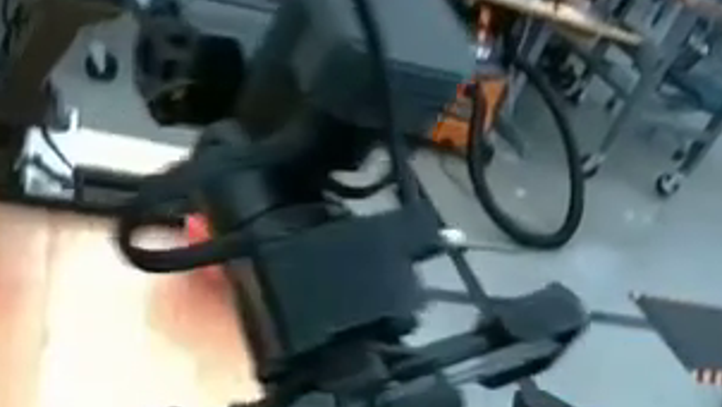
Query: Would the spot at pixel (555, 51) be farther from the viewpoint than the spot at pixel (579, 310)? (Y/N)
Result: Y
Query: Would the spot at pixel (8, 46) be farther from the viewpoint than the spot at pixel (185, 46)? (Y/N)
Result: Y
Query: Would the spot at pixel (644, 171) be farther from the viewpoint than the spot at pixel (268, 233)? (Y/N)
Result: Y
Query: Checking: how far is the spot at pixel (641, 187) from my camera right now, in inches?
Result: about 149.5 inches
